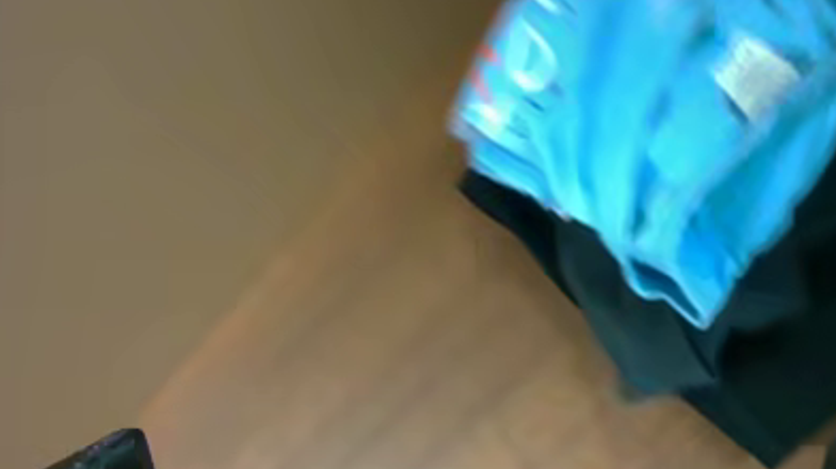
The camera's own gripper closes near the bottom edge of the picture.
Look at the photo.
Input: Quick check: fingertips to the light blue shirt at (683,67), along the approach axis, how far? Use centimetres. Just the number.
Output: 25.4
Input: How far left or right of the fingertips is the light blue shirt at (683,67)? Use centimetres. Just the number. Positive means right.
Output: +8.3
